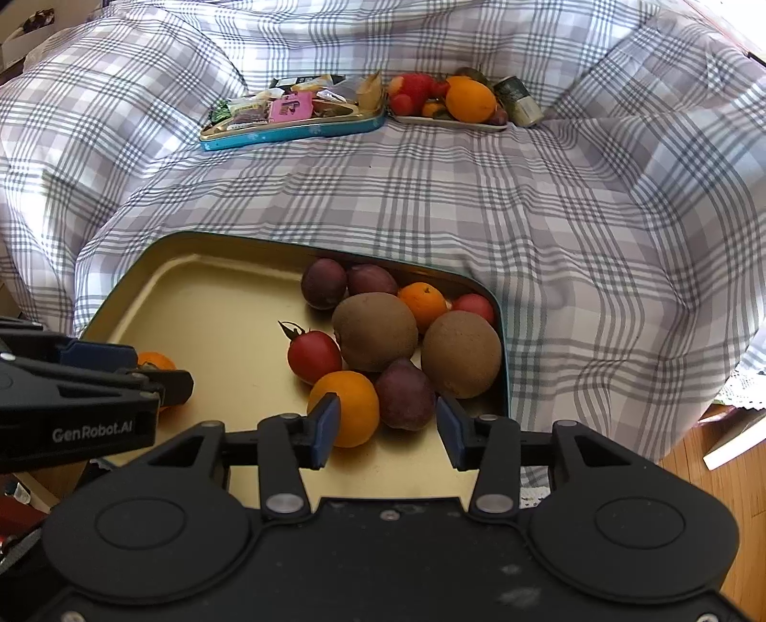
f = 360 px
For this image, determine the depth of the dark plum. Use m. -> Around 0.202 metres.
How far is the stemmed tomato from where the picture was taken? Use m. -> Around 0.226 metres.
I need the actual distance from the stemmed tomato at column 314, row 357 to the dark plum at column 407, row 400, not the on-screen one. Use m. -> Around 0.067 metres.
